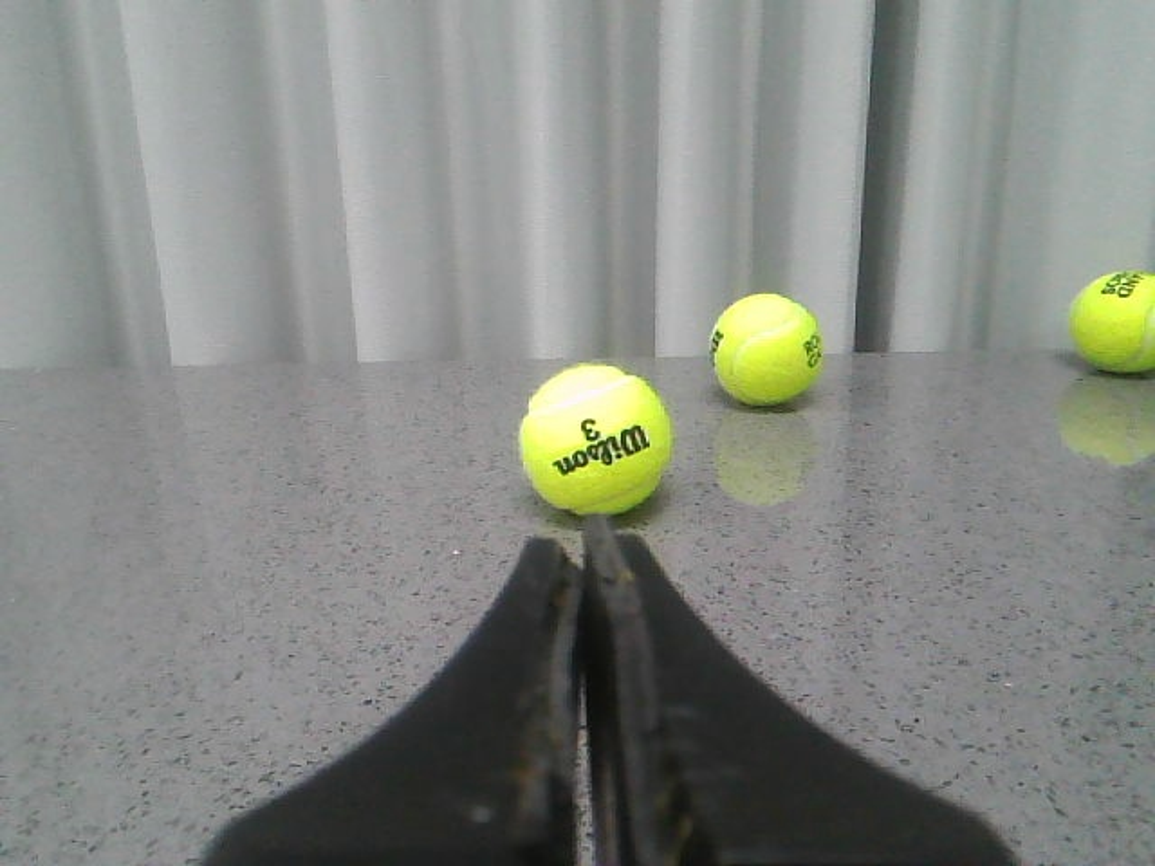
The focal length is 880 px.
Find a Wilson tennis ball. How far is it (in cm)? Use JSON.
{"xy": [1112, 311], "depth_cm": 56.4}
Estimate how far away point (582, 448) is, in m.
0.372
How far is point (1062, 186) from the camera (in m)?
0.646
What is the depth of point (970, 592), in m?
0.332
